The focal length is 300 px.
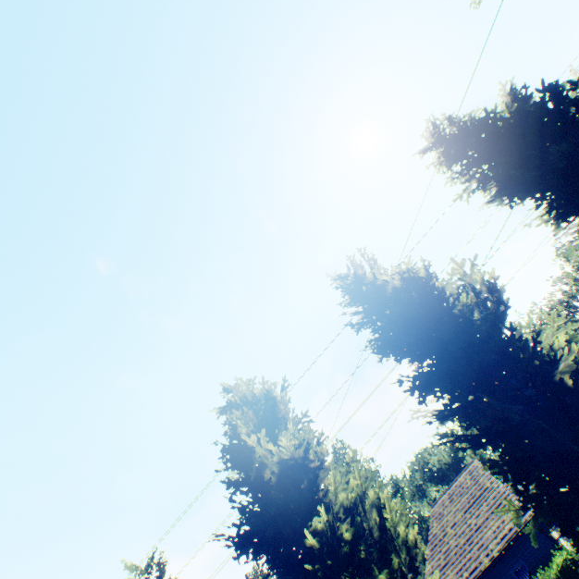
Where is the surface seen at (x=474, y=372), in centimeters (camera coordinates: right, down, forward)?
(367, 166, 589)

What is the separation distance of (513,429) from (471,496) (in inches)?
959

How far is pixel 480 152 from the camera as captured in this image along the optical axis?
8.53 meters

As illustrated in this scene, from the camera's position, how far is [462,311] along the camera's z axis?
6.11 m

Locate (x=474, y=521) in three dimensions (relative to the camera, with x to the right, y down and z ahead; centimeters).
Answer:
(1343, 1680, 2133)

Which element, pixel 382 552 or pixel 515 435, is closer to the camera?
pixel 515 435

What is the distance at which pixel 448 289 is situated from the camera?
7.56 metres

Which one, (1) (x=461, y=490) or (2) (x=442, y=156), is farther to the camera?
(1) (x=461, y=490)

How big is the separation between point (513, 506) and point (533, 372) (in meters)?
2.71

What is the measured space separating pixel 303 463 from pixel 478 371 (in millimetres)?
4527

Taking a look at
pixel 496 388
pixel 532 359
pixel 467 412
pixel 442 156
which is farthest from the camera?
pixel 442 156

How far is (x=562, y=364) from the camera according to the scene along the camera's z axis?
18.4 feet

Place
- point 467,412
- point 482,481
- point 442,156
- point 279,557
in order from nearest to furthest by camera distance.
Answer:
point 467,412 → point 279,557 → point 442,156 → point 482,481

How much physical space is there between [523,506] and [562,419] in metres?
2.06

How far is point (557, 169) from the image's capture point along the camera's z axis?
7444 millimetres

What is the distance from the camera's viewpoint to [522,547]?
18354mm

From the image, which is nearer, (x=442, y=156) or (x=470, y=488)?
(x=442, y=156)

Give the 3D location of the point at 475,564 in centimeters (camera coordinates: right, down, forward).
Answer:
(1216, 1797, 1919)

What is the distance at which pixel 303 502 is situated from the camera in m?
7.08

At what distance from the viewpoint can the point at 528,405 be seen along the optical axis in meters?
5.93

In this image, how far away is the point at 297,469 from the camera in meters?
7.35

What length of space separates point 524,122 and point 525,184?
65.2 inches

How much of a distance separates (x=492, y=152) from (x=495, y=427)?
292 inches
